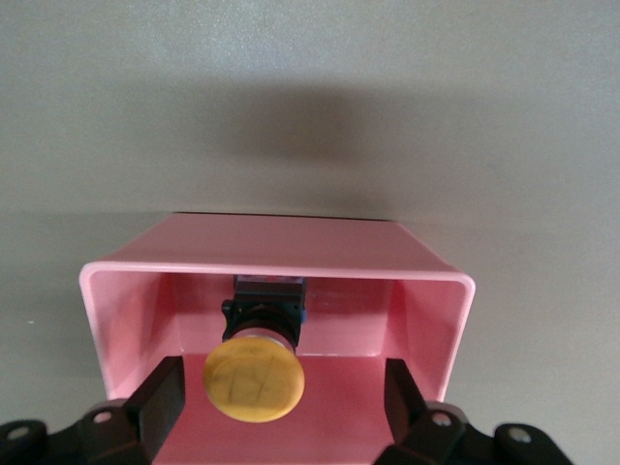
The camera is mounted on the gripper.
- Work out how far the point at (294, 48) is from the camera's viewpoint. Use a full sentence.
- The point at (294, 48) appears at a camera distance of 6.6 inches.
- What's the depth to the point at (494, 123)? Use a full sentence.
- The point at (494, 123) has a depth from the camera of 7.4 inches.
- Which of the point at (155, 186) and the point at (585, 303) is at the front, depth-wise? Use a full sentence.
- Of the point at (585, 303) and the point at (155, 186), the one nearer the lens is the point at (155, 186).
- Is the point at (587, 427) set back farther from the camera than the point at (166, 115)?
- yes
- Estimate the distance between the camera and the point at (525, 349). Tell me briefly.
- The point at (525, 349) is at a depth of 9.8 inches.
